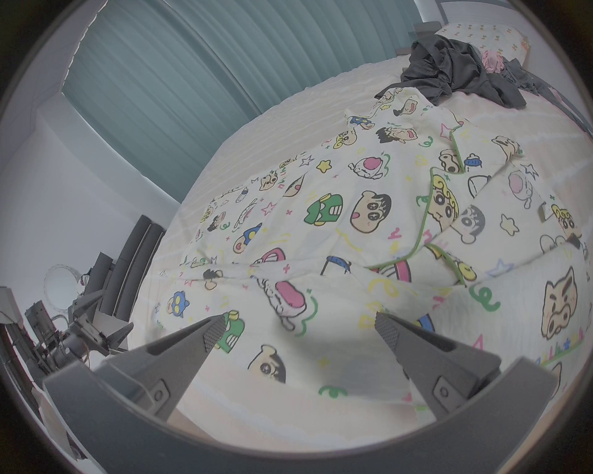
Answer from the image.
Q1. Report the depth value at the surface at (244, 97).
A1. 102.5 cm

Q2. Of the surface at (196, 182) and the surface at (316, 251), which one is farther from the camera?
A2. the surface at (196, 182)

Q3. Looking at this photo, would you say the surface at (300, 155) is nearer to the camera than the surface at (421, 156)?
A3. no

